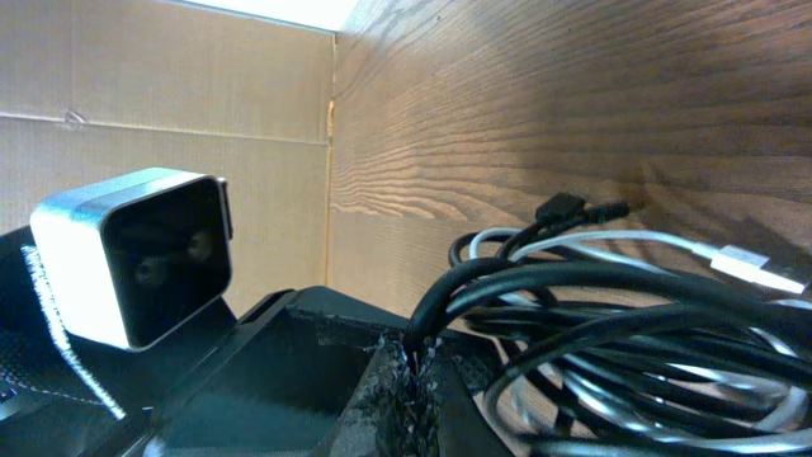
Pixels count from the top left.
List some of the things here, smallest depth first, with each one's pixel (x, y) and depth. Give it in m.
- silver camera: [128, 259], 0.104 m
- white cable: [793, 405], 0.136 m
- white cable: [704, 250], 0.169 m
- cardboard box: [91, 90], 0.652 m

